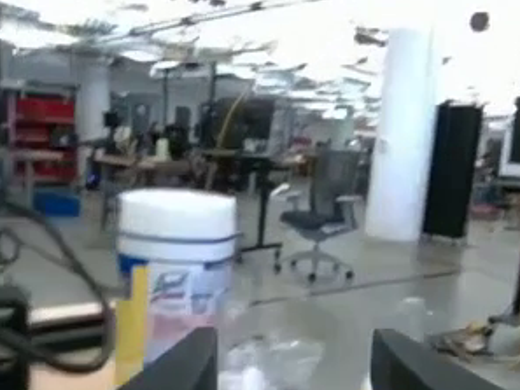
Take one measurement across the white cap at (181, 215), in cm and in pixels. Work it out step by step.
Actual size: about 10.4 cm
Opposite edges: (119, 215), (235, 215)
Size in the image = 235 - 119 = 116 px
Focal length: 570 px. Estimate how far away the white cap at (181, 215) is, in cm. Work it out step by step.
Depth = focal length * actual size / size in the image = 570 * 10.4 / 116 = 51.1 cm
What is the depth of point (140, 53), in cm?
615.5
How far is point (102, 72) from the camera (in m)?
6.13
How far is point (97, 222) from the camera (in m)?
6.28
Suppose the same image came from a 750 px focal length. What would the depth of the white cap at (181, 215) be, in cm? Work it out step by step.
Depth = focal length * actual size / size in the image = 750 * 10.4 / 116 = 67.2 cm
